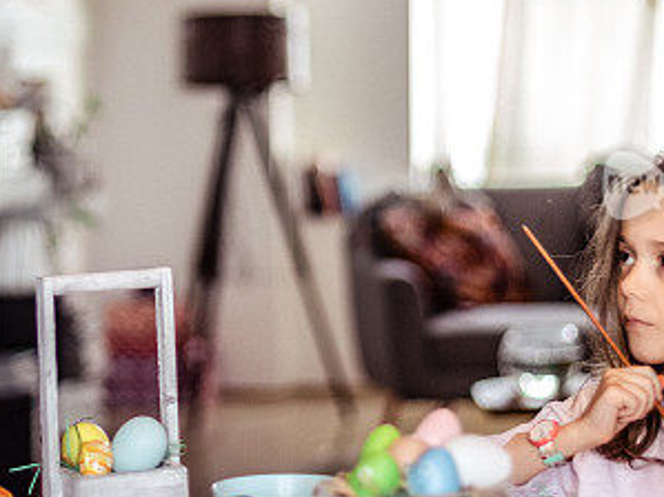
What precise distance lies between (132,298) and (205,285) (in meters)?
0.75

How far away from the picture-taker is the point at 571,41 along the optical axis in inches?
292

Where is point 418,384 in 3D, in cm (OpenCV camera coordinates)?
(29, 46, 570)

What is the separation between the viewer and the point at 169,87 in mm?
7603

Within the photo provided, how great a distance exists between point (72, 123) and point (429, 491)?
19.8 feet

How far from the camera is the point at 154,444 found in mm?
1559

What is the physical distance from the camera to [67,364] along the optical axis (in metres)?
6.22

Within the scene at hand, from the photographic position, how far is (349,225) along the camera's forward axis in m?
6.74

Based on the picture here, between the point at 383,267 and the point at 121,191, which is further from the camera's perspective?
the point at 121,191

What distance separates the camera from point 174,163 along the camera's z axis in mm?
7602

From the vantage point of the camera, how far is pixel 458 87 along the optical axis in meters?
7.70

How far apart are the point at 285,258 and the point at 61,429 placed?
5.92 metres

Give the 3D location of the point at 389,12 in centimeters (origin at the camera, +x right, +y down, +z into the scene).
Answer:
(26, -108, 761)

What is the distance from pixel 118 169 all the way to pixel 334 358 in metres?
1.36

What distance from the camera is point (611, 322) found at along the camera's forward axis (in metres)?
2.25

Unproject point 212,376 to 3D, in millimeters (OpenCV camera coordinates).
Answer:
(-498, 528, 6886)

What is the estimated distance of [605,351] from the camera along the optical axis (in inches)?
86.3

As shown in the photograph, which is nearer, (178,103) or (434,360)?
(434,360)

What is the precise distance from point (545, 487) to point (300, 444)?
412cm

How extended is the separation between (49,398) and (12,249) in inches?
207

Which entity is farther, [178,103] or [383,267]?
[178,103]
